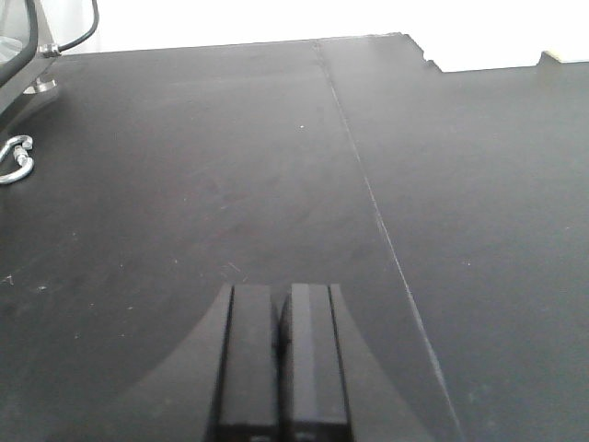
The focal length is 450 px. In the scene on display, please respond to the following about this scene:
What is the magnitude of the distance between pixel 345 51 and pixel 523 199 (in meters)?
0.438

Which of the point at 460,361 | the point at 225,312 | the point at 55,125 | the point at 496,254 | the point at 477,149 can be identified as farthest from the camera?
the point at 55,125

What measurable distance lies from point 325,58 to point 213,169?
341mm

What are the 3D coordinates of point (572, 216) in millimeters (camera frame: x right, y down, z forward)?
(223, 12, 354)

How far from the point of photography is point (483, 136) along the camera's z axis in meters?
0.462

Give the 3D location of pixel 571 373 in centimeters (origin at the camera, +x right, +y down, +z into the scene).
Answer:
(15.4, 9.3, 24.5)

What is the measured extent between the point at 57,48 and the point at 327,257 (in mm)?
540

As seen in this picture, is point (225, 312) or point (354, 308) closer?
point (225, 312)

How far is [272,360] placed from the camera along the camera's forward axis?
87 mm

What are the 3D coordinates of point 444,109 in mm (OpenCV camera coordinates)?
(183, -105, 521)

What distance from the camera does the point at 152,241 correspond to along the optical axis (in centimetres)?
35.7

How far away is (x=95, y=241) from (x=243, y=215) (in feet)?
0.388

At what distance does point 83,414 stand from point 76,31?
0.681 metres

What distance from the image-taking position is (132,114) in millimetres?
562

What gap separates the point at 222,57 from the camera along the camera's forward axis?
729 mm

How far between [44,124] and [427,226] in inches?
17.94

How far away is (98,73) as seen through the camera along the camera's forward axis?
2.269 ft

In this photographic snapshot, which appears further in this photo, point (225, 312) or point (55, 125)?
point (55, 125)

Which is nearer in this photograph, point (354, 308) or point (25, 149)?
point (354, 308)

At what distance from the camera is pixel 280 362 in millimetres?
90

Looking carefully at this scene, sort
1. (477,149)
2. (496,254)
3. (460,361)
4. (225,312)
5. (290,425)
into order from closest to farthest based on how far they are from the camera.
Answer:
(290,425), (225,312), (460,361), (496,254), (477,149)

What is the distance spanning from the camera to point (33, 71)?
59.3 centimetres

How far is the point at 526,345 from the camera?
26.1cm
